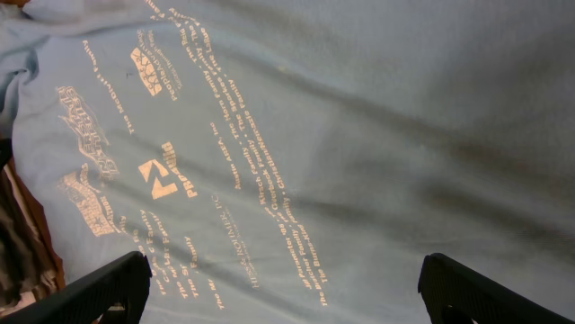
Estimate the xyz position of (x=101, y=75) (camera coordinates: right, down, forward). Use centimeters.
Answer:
(-17.4, -8.2, 27.6)

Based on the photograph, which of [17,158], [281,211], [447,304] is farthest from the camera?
[17,158]

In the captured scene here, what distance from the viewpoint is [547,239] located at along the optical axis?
0.463 feet

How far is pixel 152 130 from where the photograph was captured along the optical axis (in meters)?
0.263

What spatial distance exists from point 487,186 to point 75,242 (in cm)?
49.8

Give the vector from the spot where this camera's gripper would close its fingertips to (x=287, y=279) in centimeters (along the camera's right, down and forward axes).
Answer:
(0.2, 6.0, 13.8)

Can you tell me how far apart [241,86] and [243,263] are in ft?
0.490

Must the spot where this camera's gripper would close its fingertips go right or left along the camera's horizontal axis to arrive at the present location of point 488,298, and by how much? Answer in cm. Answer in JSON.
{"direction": "right", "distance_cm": 4.6}

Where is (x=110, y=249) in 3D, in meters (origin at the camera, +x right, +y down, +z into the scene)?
(-0.222, 0.113, 0.370)

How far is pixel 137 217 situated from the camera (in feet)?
1.040

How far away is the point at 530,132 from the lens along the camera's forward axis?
0.437 feet

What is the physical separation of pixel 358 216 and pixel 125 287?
0.141 metres

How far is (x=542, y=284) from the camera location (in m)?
0.148

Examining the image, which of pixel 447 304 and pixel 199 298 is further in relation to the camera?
pixel 199 298

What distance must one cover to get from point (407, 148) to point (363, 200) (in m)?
0.042

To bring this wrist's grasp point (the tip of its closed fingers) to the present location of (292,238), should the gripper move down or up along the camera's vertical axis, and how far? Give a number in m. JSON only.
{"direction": "down", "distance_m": 0.023}

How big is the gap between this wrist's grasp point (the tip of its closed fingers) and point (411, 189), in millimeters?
104

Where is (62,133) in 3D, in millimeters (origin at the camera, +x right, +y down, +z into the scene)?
(-266, -32, 345)

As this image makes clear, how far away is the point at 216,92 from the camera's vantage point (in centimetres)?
21.5

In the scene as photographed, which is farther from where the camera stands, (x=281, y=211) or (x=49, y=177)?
(x=49, y=177)

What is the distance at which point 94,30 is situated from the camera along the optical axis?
263 millimetres

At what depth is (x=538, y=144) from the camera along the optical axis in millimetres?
133

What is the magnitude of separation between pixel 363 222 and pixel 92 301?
0.501ft

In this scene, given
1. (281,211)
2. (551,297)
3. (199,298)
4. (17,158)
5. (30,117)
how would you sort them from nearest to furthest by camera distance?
(551,297)
(281,211)
(199,298)
(30,117)
(17,158)

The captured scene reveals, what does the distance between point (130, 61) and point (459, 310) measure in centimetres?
28.0

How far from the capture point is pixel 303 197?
204 millimetres

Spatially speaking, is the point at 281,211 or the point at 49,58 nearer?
the point at 281,211
